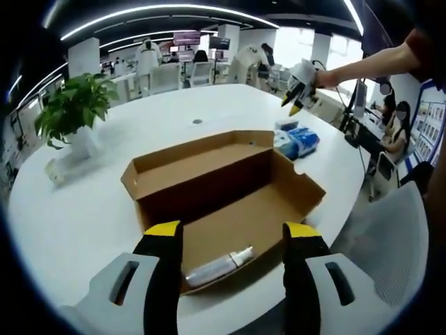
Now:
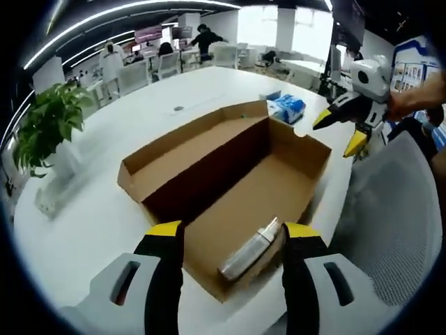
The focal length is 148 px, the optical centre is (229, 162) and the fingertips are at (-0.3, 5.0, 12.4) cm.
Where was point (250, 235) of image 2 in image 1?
[223, 255]
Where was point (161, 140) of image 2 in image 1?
[172, 149]
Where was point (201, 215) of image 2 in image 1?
[189, 224]
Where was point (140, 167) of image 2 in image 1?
[147, 169]
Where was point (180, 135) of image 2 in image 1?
[191, 148]
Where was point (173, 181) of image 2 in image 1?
[172, 188]
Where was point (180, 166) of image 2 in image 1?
[182, 177]
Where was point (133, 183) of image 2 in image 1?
[137, 182]
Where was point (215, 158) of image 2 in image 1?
[216, 176]
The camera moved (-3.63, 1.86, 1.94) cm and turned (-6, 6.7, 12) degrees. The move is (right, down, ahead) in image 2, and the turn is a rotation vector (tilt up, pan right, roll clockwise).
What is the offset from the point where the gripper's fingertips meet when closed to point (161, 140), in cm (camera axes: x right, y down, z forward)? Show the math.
In image 1: (172, 149)
Lens distortion: too large to triangulate
Estimated depth ≈ 31.0 cm
Right of the camera ≈ -15.6 cm
Down from the camera ≈ -4.9 cm
From the fingertips = (right, down, depth) − fingertips = (-15.6, -4.9, 31.0) − (-0.3, 5.0, 12.4) = (-15.3, -9.9, 18.6) cm
Is that point where the fingertips would close? no
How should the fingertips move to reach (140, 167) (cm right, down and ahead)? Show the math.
In image 1: (147, 169)
Lens distortion: too large to triangulate
Estimated depth ≈ 28.2 cm
Right of the camera ≈ -19.5 cm
Down from the camera ≈ 1.3 cm
From the fingertips = (right, down, depth) − fingertips = (-19.5, 1.3, 28.2) − (-0.3, 5.0, 12.4) = (-19.2, -3.7, 15.8) cm
Is that point where the fingertips would close? no
